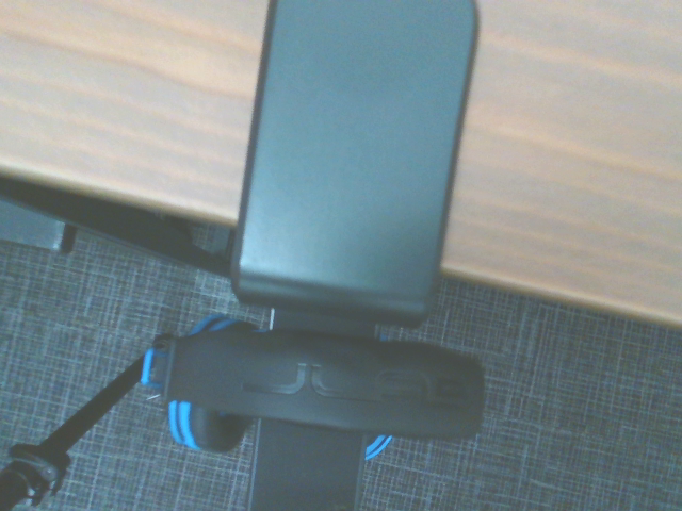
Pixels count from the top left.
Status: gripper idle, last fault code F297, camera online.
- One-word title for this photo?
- Headset
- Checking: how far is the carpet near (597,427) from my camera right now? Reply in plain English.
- The scene depth at the carpet near (597,427) is 91.1 centimetres.
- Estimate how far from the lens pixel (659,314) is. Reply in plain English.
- The camera sees pixel (659,314) at a depth of 13.7 centimetres.
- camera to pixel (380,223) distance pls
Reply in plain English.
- The camera is separated from pixel (380,223) by 12.6 centimetres.
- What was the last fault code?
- Fault code F297
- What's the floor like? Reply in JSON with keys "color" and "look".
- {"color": "grey", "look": "woven"}
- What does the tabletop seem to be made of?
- It seems to be made of light wood.
